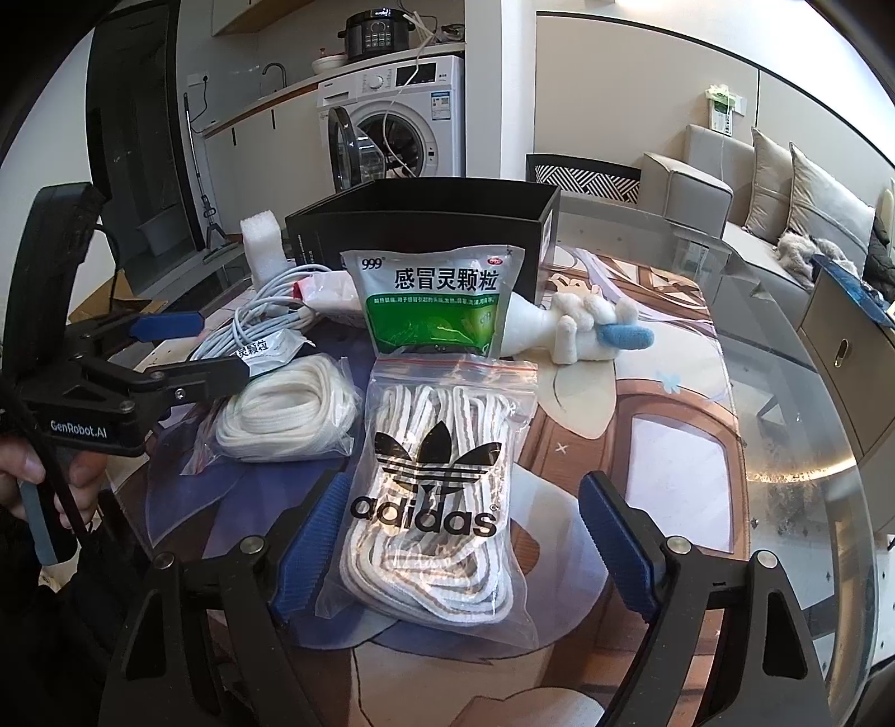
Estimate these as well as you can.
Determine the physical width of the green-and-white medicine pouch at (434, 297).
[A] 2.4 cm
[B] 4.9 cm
B
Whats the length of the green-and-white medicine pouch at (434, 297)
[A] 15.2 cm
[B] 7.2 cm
B
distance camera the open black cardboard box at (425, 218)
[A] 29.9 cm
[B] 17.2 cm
B
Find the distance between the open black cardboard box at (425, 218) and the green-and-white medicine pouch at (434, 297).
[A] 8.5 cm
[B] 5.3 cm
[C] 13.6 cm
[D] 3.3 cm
B
